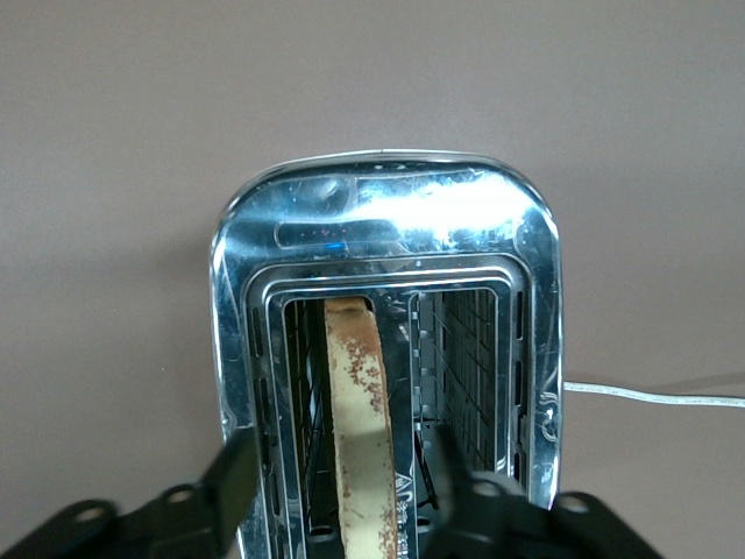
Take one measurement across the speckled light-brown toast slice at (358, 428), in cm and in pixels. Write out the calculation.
Actual size ~ 2.1 cm
Edge pixels: (333, 430), (390, 426)
Apparent size = sqrt((390 - 333)**2 + (430 - 426)**2) = 57 px
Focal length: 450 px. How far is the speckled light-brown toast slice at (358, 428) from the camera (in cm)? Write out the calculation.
Depth = focal length * actual size / apparent size = 450 * 2.1 / 57 = 16.6 cm
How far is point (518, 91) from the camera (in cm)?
34.8
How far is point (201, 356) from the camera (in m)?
0.37
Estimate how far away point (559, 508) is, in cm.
10.3
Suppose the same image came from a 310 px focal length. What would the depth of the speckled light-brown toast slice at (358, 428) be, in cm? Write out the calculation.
Depth = focal length * actual size / apparent size = 310 * 2.1 / 57 = 11.4 cm
